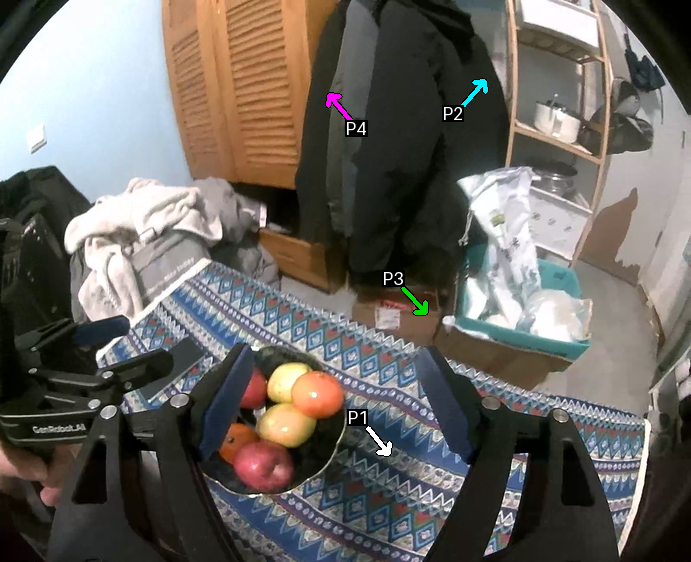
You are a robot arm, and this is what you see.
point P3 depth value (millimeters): 756
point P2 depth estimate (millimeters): 501
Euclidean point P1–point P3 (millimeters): 520
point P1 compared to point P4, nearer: point P1
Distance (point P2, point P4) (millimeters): 454
